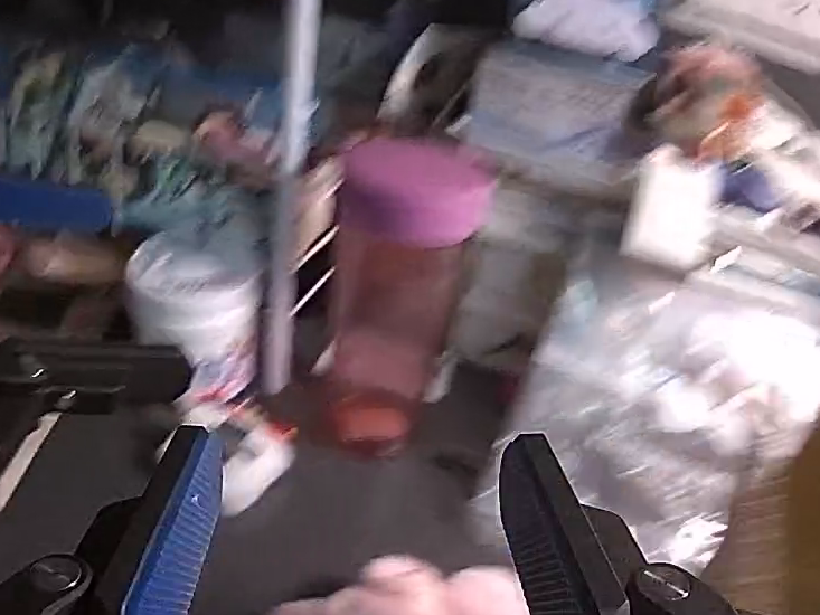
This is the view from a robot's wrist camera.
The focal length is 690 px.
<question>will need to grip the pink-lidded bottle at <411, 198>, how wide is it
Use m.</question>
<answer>0.061 metres</answer>
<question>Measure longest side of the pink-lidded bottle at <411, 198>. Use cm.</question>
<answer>17.3 centimetres</answer>
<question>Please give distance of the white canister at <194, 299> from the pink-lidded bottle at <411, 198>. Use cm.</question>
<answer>12.3 centimetres</answer>
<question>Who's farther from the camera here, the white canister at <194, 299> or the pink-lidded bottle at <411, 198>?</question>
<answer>the white canister</answer>
